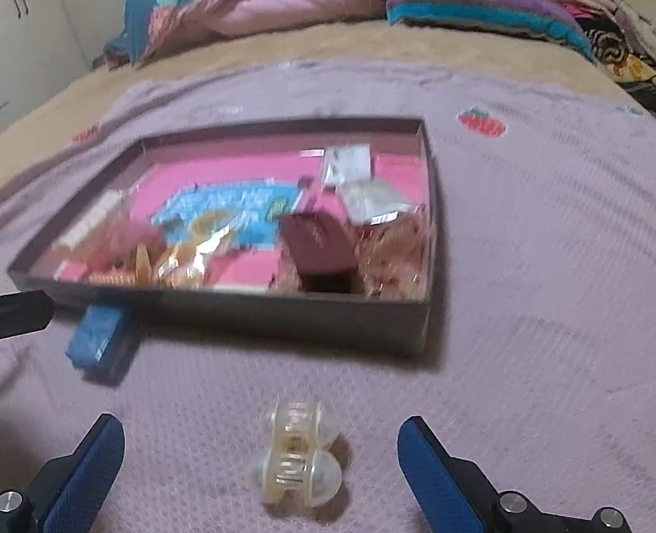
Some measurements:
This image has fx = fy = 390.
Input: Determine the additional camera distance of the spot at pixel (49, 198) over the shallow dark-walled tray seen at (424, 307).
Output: about 22.2 cm
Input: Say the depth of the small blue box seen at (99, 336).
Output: about 19.6 cm
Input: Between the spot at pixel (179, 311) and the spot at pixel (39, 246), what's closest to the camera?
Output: the spot at pixel (179, 311)
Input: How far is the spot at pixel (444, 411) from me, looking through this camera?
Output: about 16.8 cm
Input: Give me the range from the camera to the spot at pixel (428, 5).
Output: about 93.0 cm
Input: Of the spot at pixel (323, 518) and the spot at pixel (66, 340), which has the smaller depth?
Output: the spot at pixel (323, 518)
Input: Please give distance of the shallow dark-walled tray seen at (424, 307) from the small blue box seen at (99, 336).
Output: about 17.8 cm
